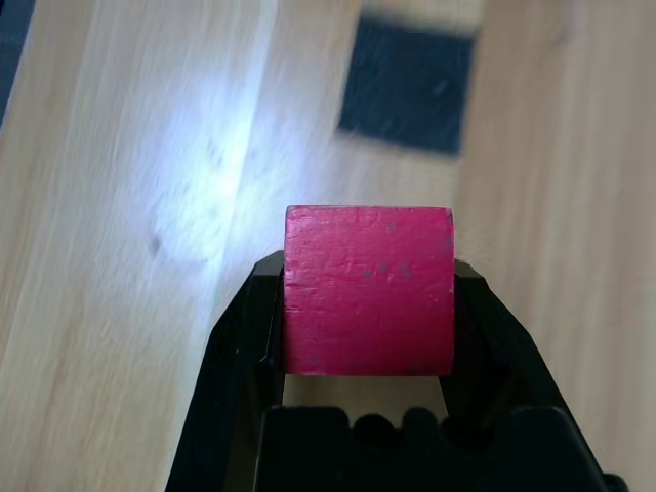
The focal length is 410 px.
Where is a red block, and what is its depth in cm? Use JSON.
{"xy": [370, 290], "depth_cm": 9.9}
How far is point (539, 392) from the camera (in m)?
0.074
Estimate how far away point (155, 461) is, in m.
0.140
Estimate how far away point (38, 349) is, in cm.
14.4
